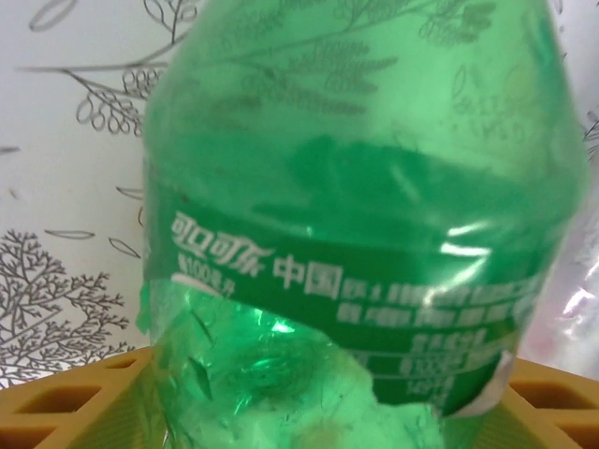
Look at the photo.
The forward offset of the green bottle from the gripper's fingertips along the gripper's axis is 1.9 cm.
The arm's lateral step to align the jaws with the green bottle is 1.5 cm right.
